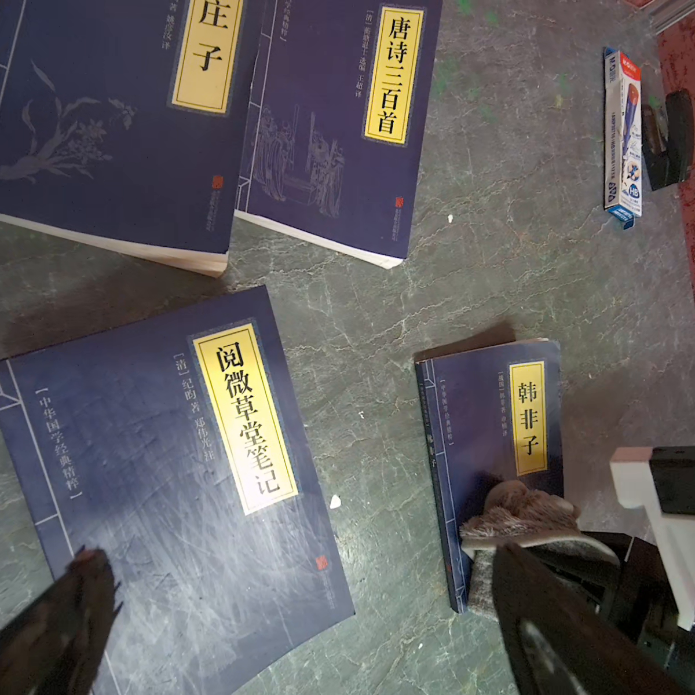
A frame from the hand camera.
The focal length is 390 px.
- How far does the hand need to go straight ahead to be even with the book seen at (473, 420)?
- Something like 19.4 centimetres.
